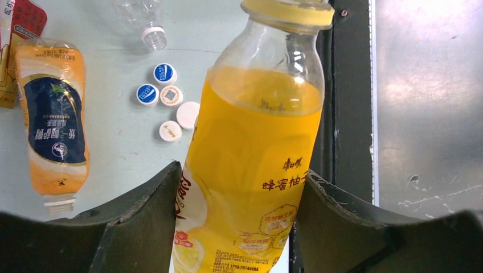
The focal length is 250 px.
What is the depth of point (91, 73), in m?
0.343
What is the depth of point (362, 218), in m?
0.065
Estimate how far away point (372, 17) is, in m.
0.380
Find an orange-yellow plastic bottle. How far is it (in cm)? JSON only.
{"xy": [240, 190], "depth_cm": 10.1}
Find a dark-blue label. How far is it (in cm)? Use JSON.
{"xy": [54, 102], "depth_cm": 28.7}
